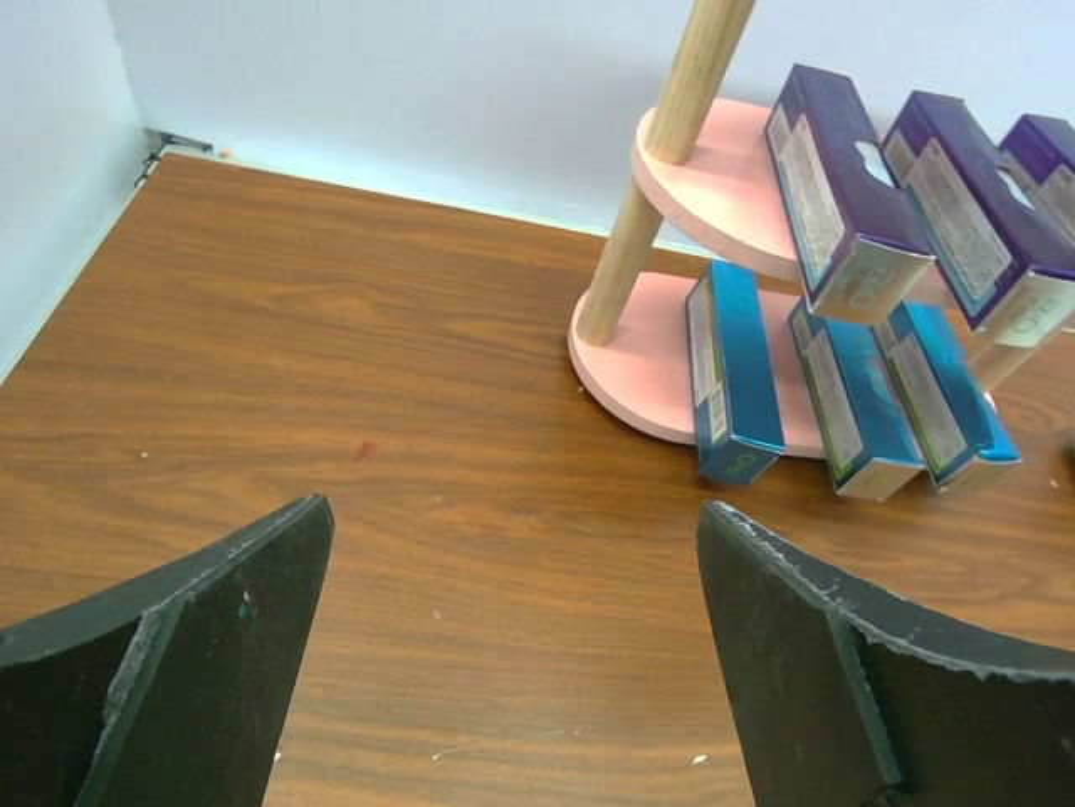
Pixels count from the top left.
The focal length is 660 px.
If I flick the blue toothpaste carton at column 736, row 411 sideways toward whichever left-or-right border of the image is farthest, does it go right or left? left
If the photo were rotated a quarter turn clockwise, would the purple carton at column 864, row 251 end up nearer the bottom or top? bottom
